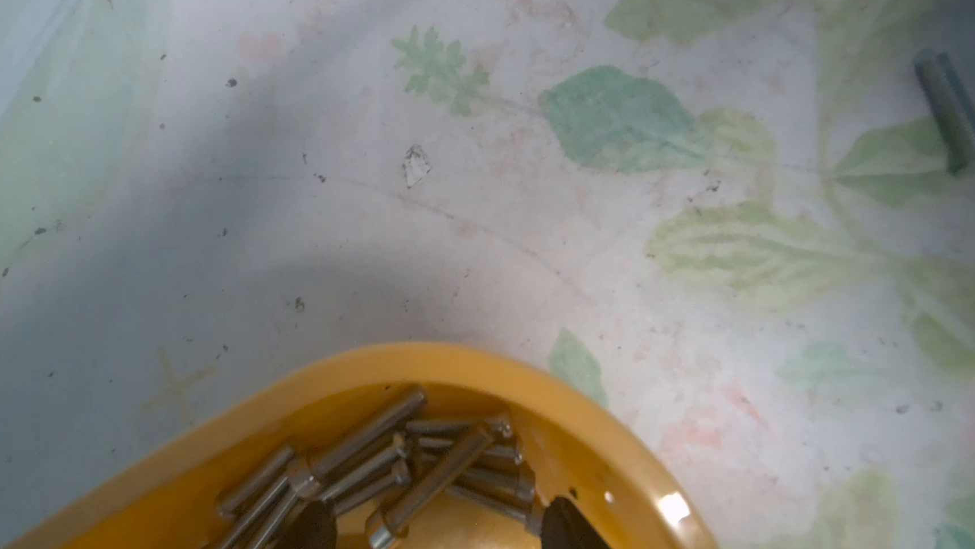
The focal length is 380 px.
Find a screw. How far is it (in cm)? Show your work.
Position in the image: (387, 525)
Edge pixels: (371, 545), (482, 424)
Span in the image = sqrt((482 - 371)**2 + (545 - 424)**2) = 164 px
Real span ~ 4.8 cm
Depth = focal length * real span / span in the image = 380 * 4.8 / 164 = 11.1 cm
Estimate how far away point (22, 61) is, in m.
0.147
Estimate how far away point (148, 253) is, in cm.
13.9
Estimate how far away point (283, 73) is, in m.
0.134
